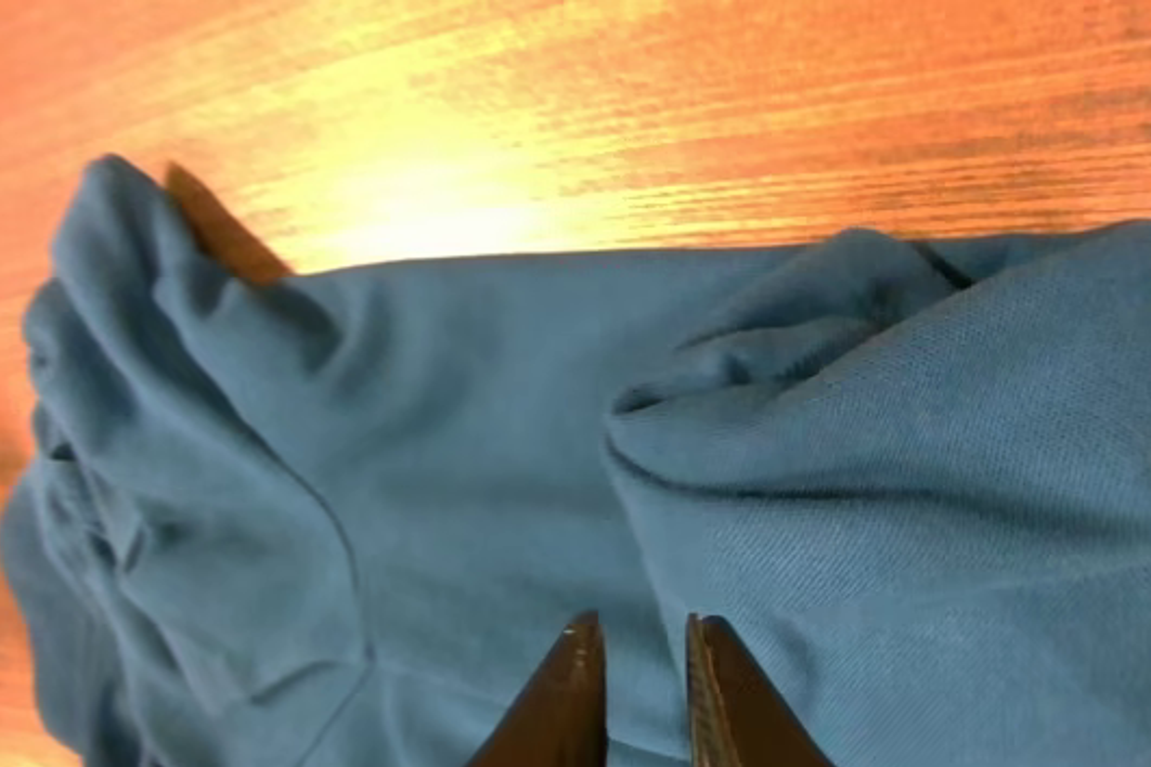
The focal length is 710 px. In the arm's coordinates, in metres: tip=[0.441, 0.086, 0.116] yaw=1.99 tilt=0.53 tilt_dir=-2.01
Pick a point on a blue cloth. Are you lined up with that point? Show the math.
Blue cloth: pixel (833, 443)
Where the gripper would land: (778, 523)
Gap right in the image ≈ 0.013 m
Gap up in the image ≈ 0.019 m
Image right, in the arm's axes = (cos(yaw), sin(yaw)) = (cos(1.99), sin(1.99)) = (-0.407, 0.913)
Image up, in the arm's axes = (-sin(yaw), cos(yaw)) = (-0.913, -0.407)
Move = gap right * image right + gap up * image up = 0.013 * (-0.407, 0.913) + 0.019 * (-0.913, -0.407) = (-0.023, 0.004) m
New position = tip + move = (0.441, 0.086) + (-0.023, 0.004) = (0.418, 0.090) m
Length of the move = sqrt((-0.023)^2 + 0.004^2) = 0.023 m
Lined up (within 0.02 m)? 0.023 >= 0.02, so no
